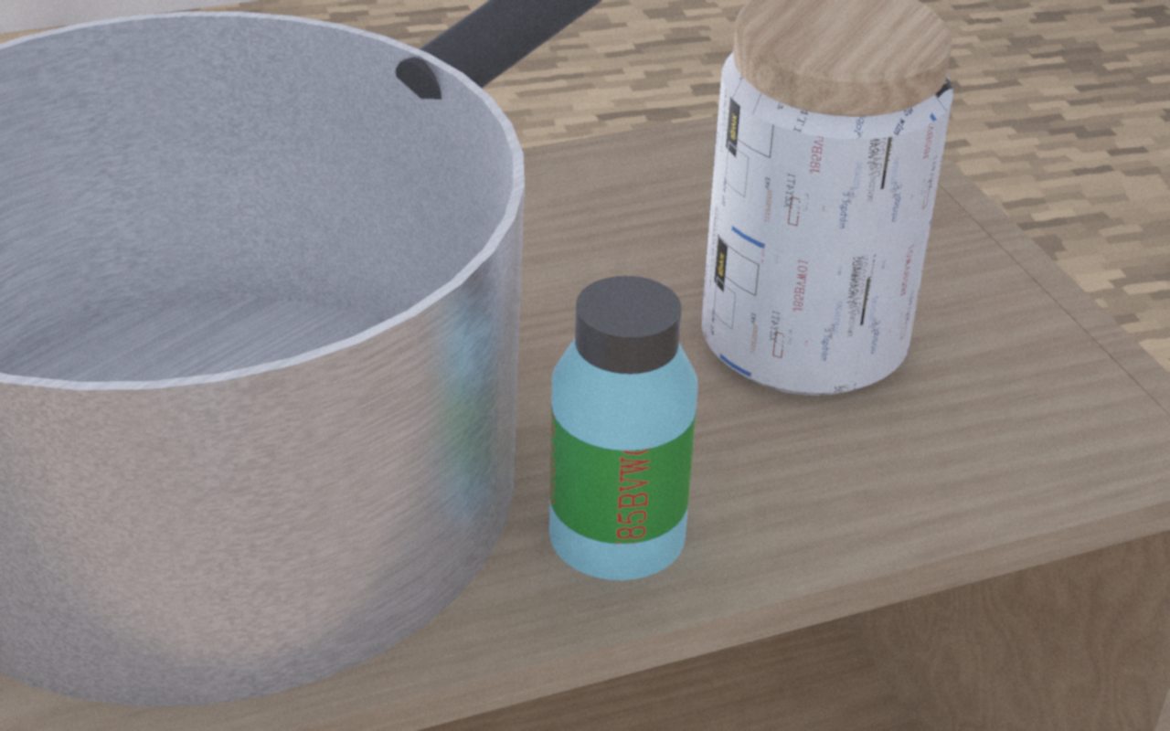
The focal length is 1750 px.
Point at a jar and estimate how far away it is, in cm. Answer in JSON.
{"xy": [824, 189], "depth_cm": 54.8}
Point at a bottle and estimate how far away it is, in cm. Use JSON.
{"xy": [622, 432], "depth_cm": 49.6}
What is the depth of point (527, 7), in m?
0.571
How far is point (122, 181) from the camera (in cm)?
59.7
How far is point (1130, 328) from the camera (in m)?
2.730
